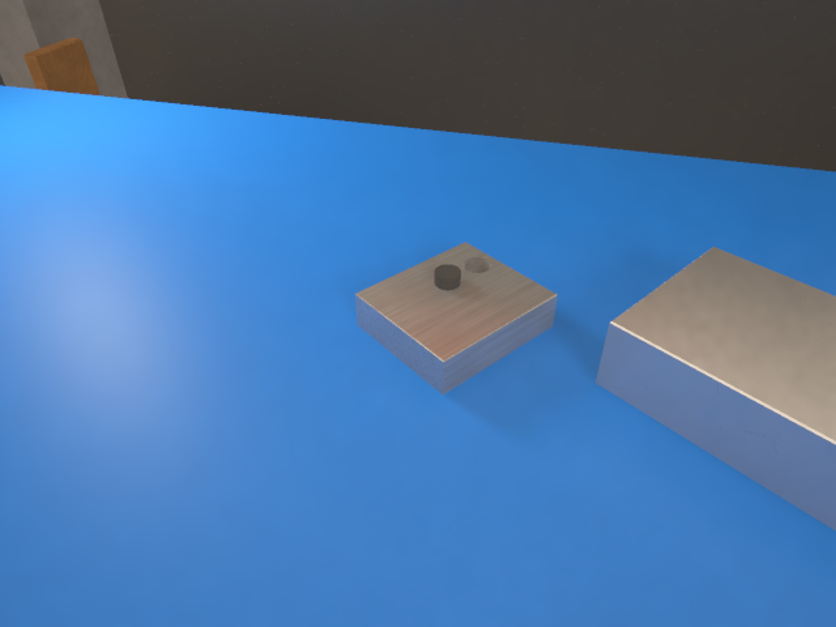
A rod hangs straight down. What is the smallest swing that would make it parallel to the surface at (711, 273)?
90 deg

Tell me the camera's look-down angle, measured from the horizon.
38 deg

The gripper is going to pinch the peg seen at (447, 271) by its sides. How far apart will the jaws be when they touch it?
1.5 cm

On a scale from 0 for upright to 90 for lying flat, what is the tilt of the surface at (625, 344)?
0 deg

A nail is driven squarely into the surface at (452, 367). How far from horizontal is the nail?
0 deg

